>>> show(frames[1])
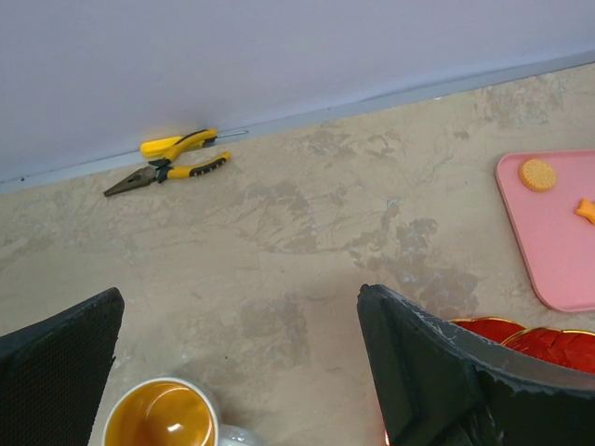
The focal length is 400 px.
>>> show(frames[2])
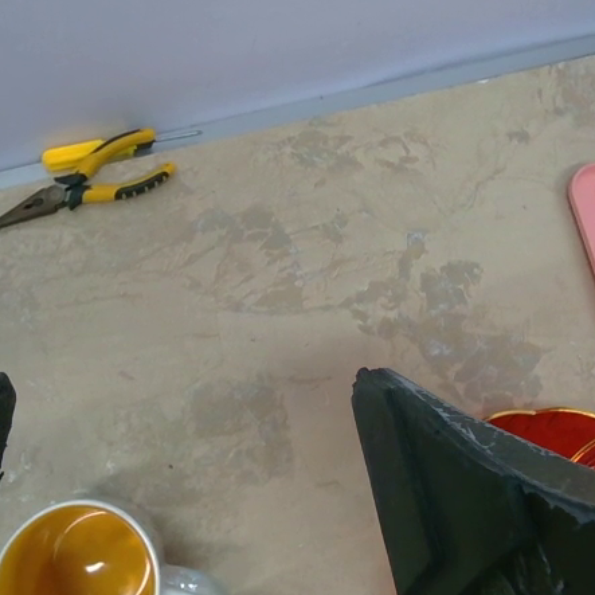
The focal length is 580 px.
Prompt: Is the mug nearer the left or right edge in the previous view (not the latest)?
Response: left

